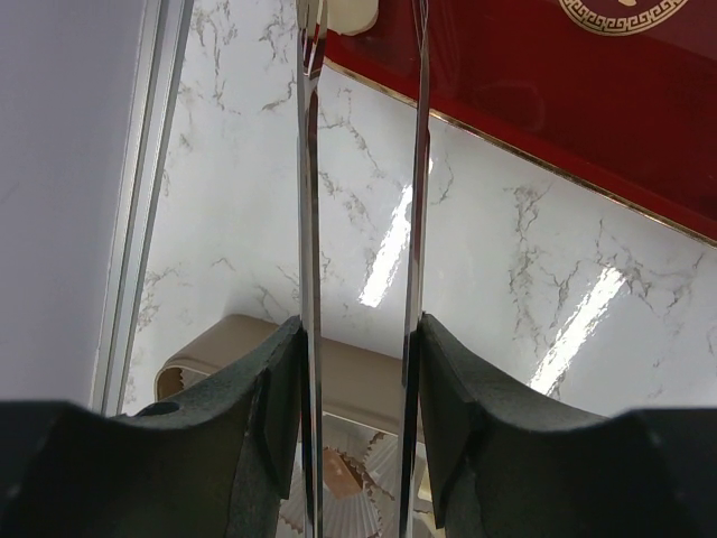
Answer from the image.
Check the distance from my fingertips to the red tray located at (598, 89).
14.3cm

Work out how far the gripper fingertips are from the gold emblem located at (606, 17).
15.8cm

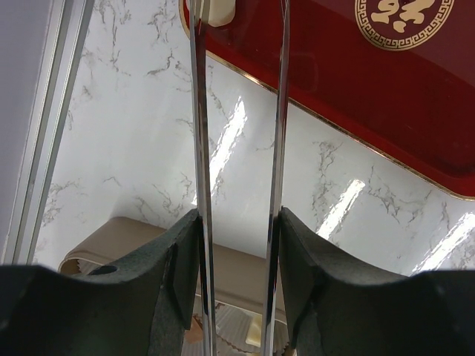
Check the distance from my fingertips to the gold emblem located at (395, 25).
15.0cm

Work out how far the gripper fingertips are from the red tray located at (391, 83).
13.2cm

